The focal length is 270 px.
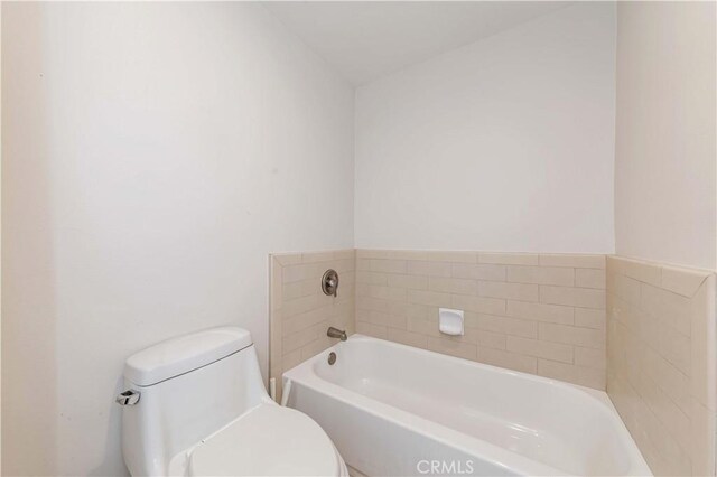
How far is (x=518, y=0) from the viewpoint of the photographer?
4.42ft

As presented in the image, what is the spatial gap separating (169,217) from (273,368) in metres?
0.88

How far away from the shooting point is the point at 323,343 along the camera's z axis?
5.72 feet

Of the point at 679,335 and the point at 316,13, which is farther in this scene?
the point at 316,13

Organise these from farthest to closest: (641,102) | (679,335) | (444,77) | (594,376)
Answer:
(444,77) → (594,376) → (641,102) → (679,335)

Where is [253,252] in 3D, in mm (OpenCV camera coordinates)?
(-507, 68, 1330)

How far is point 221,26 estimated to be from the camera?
1189 millimetres

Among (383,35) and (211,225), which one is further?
(383,35)

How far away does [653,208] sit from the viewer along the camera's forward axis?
929 millimetres

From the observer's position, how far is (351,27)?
150cm

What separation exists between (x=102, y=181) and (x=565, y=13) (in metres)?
2.14

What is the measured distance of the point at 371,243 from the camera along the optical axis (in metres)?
2.03

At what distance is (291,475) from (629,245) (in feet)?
4.90

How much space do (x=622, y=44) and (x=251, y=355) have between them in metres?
2.10

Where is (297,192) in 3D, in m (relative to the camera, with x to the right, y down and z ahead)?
(-0.35, -0.27, 1.57)

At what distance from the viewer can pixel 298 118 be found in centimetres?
158

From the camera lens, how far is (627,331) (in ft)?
3.53

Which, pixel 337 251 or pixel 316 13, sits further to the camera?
pixel 337 251

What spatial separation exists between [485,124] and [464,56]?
45 centimetres

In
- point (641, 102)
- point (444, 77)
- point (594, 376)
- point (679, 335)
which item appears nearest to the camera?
point (679, 335)

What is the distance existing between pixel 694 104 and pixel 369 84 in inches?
68.0

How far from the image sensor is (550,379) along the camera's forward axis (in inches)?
56.4

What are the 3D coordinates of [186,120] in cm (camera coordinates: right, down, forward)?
(-67, -46, 107)
